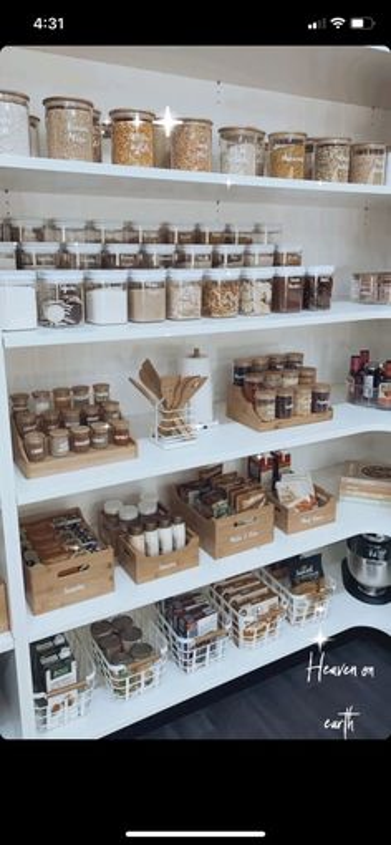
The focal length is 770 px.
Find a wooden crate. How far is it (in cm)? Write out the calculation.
Pixel: (68, 459)
Edges: (15, 459), (136, 456)
Size in pixels = √((136 − 15)² + (459 − 456)²) = 121 px
Physical size ≈ 33.5 cm
Distance from the camera = focal length × physical size / size in pixels = 770 × 33.5 / 121 = 213.2 cm
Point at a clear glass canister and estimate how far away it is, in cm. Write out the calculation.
Pixel: (68, 128)
Edges: (63, 96), (75, 158)
Size in pixels = √((75 − 63)² + (158 − 96)²) = 63 px
Physical size ≈ 15.2 cm
Distance from the camera = focal length × physical size / size in pixels = 770 × 15.2 / 63 = 185.8 cm
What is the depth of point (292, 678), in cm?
274.0
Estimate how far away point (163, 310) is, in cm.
213.6
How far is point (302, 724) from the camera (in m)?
2.52
